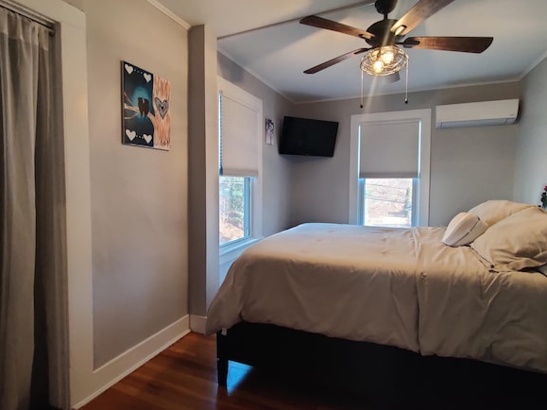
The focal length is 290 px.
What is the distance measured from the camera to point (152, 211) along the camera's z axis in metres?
2.10

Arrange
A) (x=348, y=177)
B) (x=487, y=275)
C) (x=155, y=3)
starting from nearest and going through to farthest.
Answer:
1. (x=487, y=275)
2. (x=155, y=3)
3. (x=348, y=177)

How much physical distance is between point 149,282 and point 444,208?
3.52 meters

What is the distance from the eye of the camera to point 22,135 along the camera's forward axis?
4.53 ft

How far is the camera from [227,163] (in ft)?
9.34

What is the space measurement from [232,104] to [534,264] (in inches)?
103

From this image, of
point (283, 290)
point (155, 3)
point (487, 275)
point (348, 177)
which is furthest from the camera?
point (348, 177)

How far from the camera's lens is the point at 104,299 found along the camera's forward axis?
1.78 meters

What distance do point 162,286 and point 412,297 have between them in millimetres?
1721

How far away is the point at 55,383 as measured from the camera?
5.24 ft

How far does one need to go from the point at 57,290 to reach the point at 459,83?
4365 millimetres

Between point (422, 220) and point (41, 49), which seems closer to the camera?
point (41, 49)

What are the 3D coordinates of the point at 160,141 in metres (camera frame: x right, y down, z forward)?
(-0.83, -0.47, 2.12)

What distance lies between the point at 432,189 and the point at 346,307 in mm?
2878

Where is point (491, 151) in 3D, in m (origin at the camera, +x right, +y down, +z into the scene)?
(2.63, -0.65, 3.52)

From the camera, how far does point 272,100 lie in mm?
3788

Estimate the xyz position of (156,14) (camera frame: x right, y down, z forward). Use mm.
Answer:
(-834, -1356, 2056)

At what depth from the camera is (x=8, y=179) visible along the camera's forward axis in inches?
52.3

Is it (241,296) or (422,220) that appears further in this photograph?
(422,220)

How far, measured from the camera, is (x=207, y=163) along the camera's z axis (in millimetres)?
2404

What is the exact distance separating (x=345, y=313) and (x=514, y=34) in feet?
8.75

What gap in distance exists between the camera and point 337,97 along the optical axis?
414 centimetres
